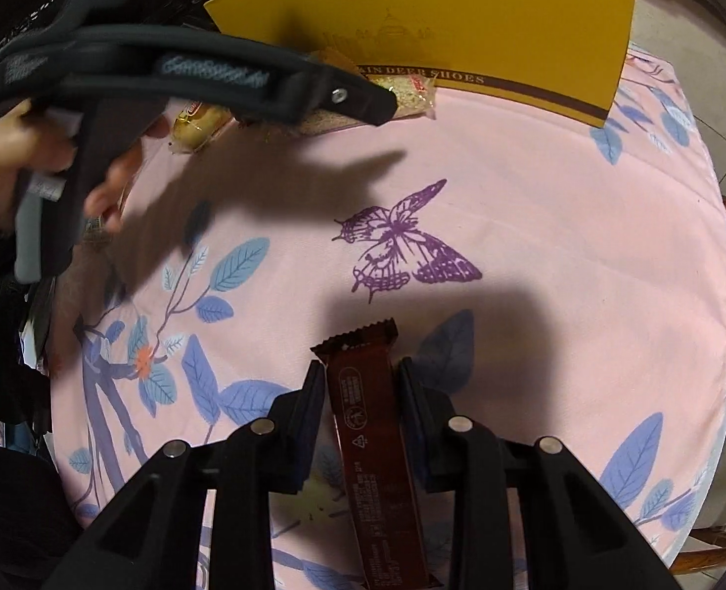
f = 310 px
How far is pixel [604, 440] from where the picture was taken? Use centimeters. 9.1 cm
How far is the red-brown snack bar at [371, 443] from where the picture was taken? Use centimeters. 10.4 cm
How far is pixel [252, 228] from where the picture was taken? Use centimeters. 18.1 cm
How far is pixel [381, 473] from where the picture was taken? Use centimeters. 9.9 cm
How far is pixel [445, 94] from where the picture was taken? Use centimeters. 17.9 cm
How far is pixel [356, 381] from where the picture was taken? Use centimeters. 11.3 cm
